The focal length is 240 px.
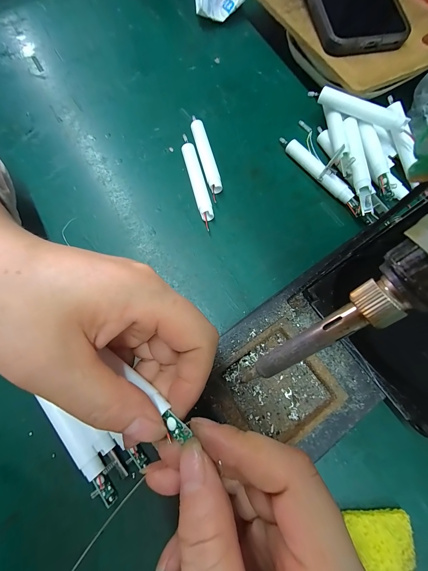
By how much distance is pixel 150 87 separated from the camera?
0.268m

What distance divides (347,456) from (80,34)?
501 millimetres

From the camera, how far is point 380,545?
14.8 cm

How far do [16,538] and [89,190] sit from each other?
26.3 cm

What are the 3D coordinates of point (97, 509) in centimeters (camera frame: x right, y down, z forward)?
(-7.6, 14.6, 15.6)

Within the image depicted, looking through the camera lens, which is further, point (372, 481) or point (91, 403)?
point (372, 481)

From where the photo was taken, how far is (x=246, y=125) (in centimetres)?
25.4

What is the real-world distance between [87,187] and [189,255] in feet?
0.394

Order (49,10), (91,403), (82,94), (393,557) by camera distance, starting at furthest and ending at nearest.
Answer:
(49,10) → (82,94) → (393,557) → (91,403)

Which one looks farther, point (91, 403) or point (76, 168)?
point (76, 168)

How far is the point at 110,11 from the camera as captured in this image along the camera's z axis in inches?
11.91

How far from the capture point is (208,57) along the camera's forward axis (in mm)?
281

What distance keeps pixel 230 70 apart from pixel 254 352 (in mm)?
313

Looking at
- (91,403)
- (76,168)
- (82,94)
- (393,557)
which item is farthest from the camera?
(82,94)

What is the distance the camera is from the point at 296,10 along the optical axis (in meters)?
0.250

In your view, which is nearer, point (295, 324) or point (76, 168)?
point (295, 324)

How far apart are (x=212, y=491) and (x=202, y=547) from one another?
0.015 metres

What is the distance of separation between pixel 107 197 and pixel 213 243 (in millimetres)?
109

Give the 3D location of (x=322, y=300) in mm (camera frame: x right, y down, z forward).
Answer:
(78, 10, 172)

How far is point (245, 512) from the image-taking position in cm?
11.0

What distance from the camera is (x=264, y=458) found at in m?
0.090

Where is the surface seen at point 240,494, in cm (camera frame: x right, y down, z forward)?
(1.2, 9.7, 11.2)

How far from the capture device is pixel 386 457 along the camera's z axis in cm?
16.7
